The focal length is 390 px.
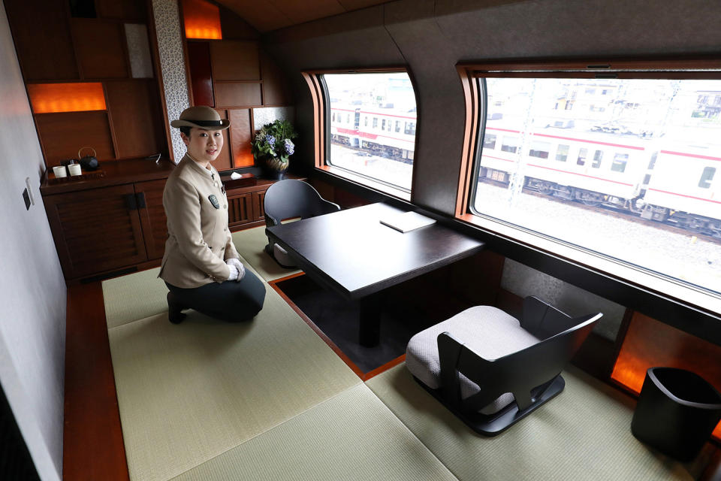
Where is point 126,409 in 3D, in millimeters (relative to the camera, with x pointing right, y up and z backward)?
(-1150, -833, -1920)

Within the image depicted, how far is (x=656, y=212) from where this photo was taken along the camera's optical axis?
2.05 meters

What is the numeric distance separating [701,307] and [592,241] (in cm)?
65

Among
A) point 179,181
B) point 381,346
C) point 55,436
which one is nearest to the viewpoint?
point 55,436

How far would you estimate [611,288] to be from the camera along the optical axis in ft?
6.82

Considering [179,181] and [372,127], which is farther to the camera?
[372,127]

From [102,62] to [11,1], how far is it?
65 cm

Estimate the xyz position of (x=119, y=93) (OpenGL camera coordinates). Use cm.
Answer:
(-225, 137, -364)

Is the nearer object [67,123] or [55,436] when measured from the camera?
[55,436]

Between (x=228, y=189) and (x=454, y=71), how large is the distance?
2565 millimetres

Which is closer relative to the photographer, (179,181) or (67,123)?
(179,181)

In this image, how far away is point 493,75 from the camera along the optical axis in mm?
2396

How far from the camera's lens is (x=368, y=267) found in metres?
2.21

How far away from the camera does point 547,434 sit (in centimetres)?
183

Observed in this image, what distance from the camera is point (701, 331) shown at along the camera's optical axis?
1.79 meters

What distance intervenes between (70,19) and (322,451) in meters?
3.82

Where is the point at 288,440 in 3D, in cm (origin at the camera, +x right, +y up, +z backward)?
(-33, -90, -176)

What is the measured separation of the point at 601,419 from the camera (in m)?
1.92

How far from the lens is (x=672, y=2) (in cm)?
146

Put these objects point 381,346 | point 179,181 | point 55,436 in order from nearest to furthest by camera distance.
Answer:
point 55,436, point 179,181, point 381,346

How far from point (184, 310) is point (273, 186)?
1291mm

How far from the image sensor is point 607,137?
2.14 meters

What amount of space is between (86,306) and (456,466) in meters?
2.74
